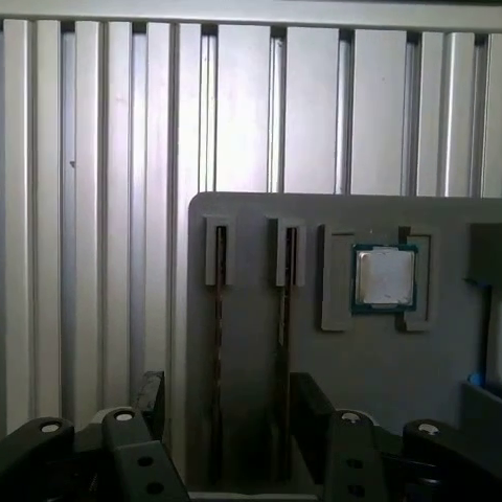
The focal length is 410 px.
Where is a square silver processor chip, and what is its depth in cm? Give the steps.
Position in the image: (384, 269)
Edges: (384, 247), (384, 307)
Size in the image = 307 - 247 = 60 px
Real size ≈ 3.3 cm
Depth = focal length · real size / size in the image = 410 · 3.3 / 60 = 22.6 cm
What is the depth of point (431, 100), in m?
0.236
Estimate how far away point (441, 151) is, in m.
0.238
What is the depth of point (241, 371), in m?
0.234
